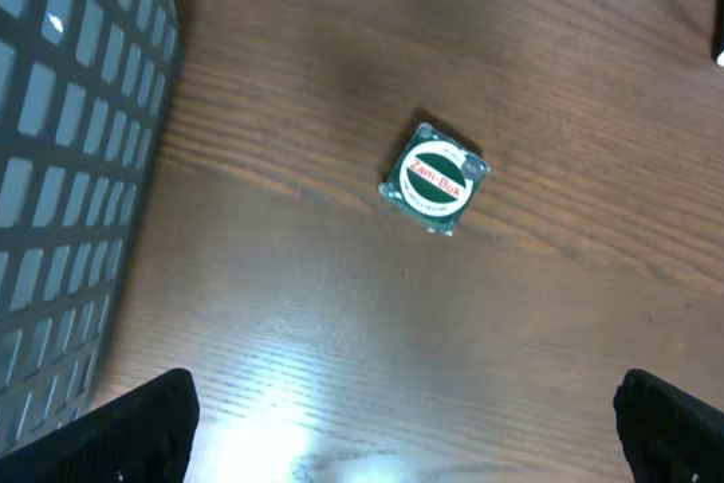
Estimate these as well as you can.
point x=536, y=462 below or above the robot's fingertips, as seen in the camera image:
below
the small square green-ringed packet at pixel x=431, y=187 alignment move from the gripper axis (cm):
right 2.1 and down 3.4
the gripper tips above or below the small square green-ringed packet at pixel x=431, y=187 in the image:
below
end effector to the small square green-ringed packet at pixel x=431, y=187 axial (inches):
9.4
